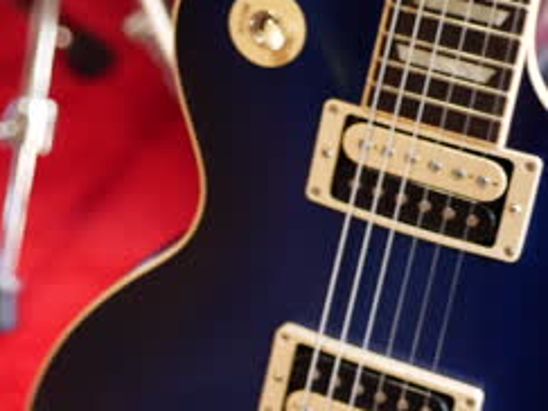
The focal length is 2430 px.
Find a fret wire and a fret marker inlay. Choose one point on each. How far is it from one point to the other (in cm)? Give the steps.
Fret wire: at (445, 77), depth ≈ 94.8 cm
Fret marker inlay: at (445, 64), depth ≈ 94.7 cm
Offset in the image plane ≈ 0.5 cm
Depth offset = 94.8 − 94.7 = 0.1 cm
Straight-line distance = √(offset in the image plane² + depth offset²) = √(0.5² + 0.1²) = 0.5 cm
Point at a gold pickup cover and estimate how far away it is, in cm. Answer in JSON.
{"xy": [434, 172], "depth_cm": 96.0}
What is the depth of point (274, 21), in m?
0.970
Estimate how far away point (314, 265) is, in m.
0.992
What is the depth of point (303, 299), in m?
0.999
